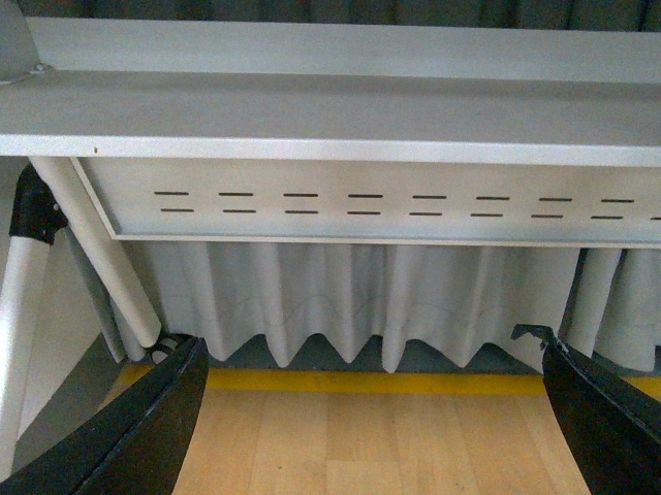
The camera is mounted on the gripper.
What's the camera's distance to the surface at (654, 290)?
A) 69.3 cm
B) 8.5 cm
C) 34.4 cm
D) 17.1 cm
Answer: A
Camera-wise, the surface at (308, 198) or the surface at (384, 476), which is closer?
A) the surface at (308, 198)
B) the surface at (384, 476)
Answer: A
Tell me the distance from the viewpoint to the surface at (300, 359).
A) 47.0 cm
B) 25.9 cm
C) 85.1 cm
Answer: C
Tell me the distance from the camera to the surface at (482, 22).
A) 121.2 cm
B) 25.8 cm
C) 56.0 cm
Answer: C
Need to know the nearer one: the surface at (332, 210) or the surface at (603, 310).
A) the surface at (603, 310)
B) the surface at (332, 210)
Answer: B
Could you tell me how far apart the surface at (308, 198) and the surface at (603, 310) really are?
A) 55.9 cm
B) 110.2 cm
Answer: A
